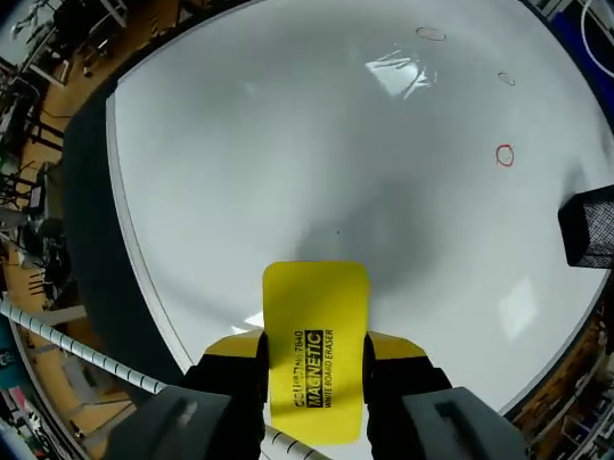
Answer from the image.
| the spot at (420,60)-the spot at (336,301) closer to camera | the spot at (336,301) |
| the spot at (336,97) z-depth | 177 mm |
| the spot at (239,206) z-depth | 175 mm |
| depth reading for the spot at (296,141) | 176 mm |
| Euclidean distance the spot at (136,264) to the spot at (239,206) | 117 mm |
